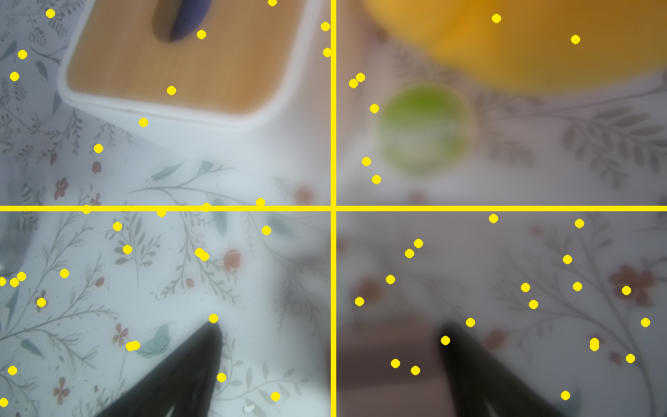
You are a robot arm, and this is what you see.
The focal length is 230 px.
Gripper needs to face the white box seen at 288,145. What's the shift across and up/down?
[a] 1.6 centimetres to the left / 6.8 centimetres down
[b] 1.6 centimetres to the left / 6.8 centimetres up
b

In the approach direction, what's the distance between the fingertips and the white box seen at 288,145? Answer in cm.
2.3 centimetres

